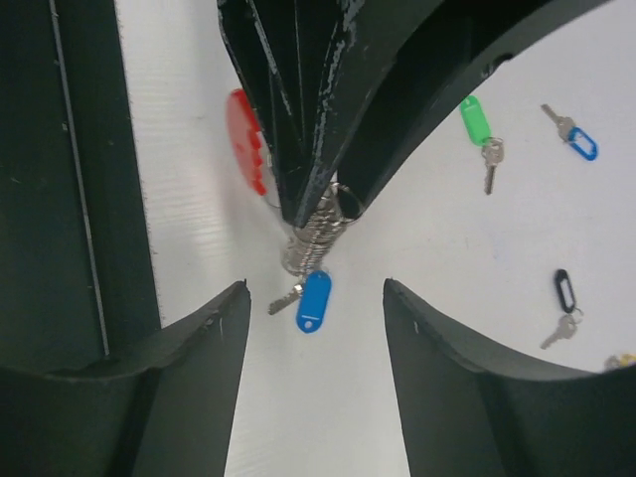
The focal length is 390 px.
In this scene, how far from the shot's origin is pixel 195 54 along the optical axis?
0.270m

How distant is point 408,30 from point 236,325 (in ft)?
0.308

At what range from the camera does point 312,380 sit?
0.303m

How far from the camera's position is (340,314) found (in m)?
0.311

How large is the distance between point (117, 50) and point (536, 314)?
1.403 feet

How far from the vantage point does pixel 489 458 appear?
0.207 ft

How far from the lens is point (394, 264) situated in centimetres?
32.9

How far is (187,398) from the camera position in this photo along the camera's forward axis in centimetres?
7.9

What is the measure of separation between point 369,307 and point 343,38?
25.8 cm

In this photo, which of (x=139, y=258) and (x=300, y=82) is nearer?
(x=300, y=82)

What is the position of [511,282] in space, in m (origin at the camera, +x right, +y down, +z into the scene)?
(0.188, 0.038, 0.377)

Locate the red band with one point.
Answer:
(243, 139)

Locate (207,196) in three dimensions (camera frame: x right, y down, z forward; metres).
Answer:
(-0.079, -0.034, 0.274)

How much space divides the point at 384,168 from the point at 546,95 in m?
0.355

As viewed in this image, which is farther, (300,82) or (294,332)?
(294,332)

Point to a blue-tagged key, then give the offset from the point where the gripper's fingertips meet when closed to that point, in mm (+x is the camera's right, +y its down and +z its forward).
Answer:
[315, 299], offset (-1, 25, 145)

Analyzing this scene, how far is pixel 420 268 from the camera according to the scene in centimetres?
33.9

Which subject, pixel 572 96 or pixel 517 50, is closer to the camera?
pixel 517 50

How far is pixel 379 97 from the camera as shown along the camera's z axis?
130mm
